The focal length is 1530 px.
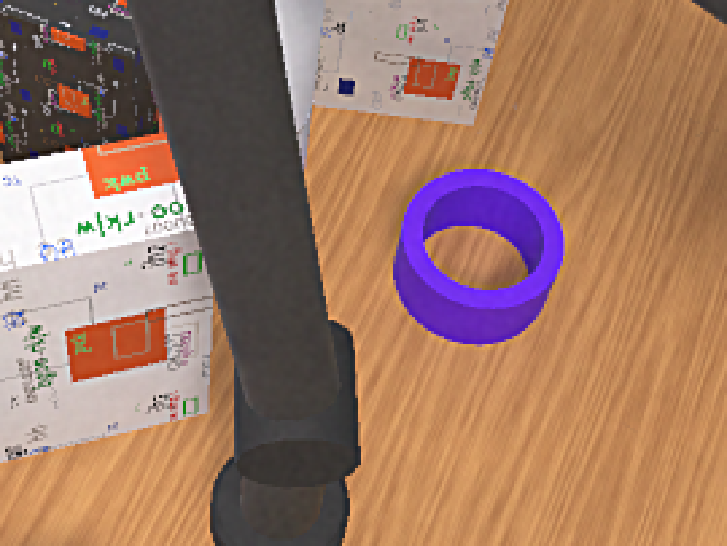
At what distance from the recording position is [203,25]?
0.462 metres

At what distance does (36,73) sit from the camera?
2.945 ft

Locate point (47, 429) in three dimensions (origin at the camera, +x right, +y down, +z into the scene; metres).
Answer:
(-0.182, 0.090, 0.875)

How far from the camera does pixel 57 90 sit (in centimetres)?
90.4

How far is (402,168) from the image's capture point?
103.1 centimetres

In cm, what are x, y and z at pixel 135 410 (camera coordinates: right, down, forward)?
(-13.3, 8.0, 89.0)

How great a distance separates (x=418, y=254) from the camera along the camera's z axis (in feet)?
3.088

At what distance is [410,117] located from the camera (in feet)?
3.447

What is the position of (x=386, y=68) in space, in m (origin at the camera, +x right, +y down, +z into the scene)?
(0.015, -0.135, 1.007)

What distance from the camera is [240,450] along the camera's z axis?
724 millimetres

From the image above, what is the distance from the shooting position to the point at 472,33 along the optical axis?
0.970 meters

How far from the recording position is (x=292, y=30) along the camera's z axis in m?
0.770

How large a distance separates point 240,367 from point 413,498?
25.9 cm
